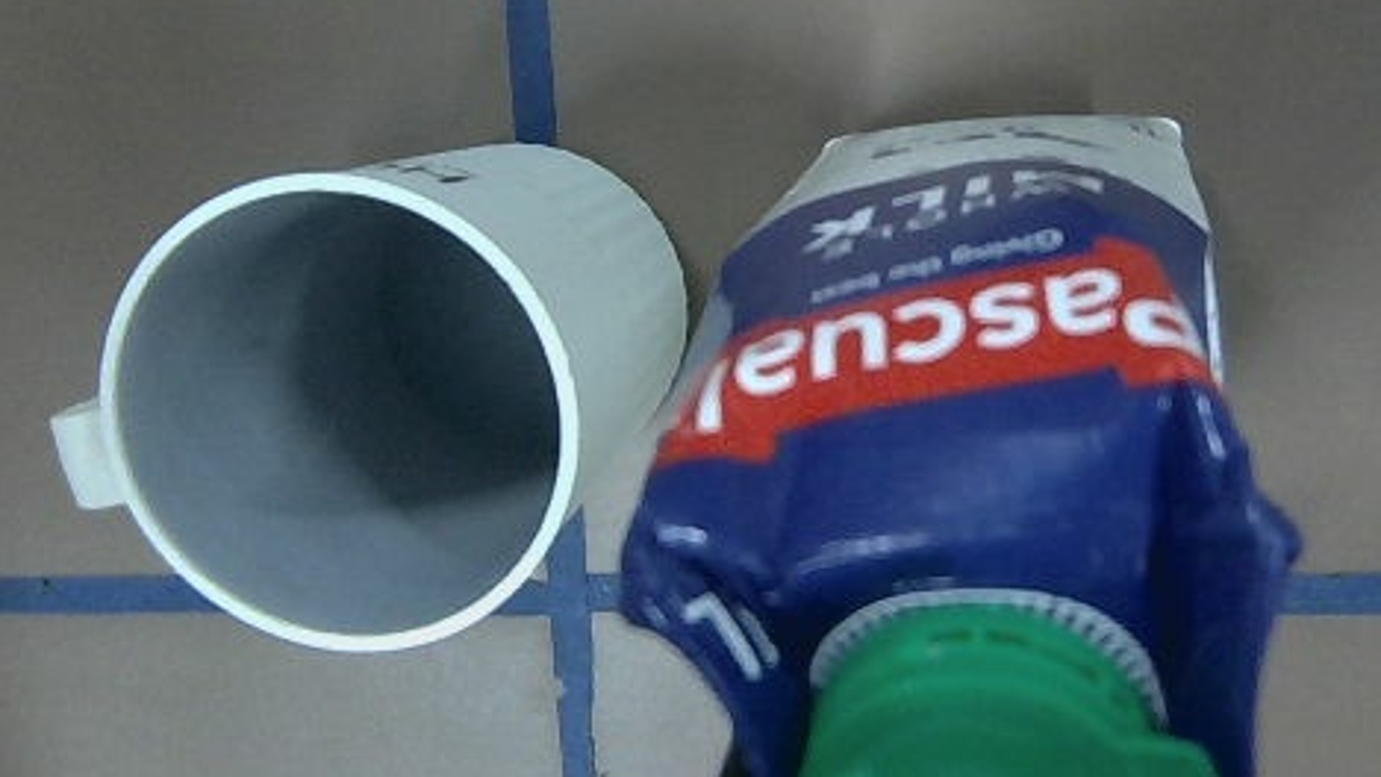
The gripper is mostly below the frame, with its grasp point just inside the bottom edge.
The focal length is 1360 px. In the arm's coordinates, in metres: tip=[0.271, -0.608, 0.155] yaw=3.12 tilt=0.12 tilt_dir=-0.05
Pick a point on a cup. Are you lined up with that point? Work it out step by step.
Cup: pixel (369, 372)
Spot straight below the gripper: (988, 436)
Error right in the picture ≈ -0.140 m
Error up in the picture ≈ 0.017 m
Picture right, in the arm's axes = (cos(yaw), sin(yaw)) = (cos(3.12), sin(3.12)) = (-1.000, 0.022)
Picture up, in the arm's axes = (-sin(yaw), cos(yaw)) = (-0.022, -1.000)
Move = error right * picture right + error up * picture up = -0.140 * (-1.000, 0.022) + 0.017 * (-0.022, -1.000) = (0.140, -0.020) m
Target = tip + move = (0.271, -0.608) + (0.140, -0.020) = (0.411, -0.628) m
Length of the move = sqrt(0.140^2 + (-0.020)^2) = 0.141 m
Lined up (within 0.02 m)? 0.141 >= 0.02, so no
